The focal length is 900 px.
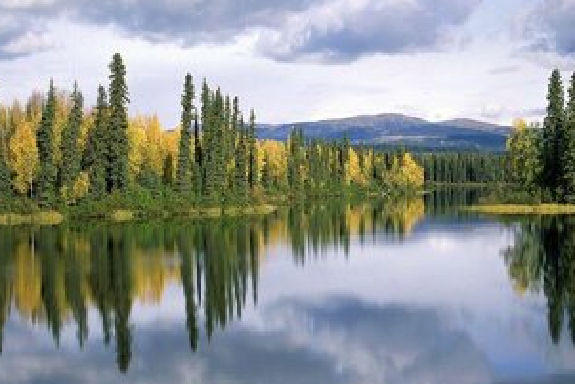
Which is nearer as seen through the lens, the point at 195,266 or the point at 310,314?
the point at 310,314

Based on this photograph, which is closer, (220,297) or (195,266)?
(220,297)

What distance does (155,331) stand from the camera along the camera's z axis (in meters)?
32.1

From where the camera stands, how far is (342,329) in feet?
105

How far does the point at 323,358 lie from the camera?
1059 inches

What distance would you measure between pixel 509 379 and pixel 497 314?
1077 cm

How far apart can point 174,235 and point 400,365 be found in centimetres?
5170

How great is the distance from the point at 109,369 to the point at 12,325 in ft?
29.4

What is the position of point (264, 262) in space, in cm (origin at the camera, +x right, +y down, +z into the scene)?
(-137, 433, 5504)

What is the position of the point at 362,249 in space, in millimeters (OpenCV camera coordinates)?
(5535, 4272, 66510)

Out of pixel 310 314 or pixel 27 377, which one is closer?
pixel 27 377

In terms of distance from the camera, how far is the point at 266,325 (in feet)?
109

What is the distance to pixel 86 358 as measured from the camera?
27639 millimetres

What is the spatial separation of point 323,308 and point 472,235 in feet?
132

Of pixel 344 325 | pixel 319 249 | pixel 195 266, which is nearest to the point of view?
pixel 344 325

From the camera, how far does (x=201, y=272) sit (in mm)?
48653

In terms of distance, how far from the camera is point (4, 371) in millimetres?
26362

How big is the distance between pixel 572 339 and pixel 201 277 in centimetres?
2241

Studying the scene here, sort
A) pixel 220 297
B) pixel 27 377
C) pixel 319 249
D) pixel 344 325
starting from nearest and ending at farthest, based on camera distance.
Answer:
pixel 27 377, pixel 344 325, pixel 220 297, pixel 319 249

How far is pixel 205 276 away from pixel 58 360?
63.9 feet

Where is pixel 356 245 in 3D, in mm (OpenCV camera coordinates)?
(5375, 4195, 69984)

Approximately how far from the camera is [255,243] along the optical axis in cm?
6891

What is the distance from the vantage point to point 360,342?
29.1m
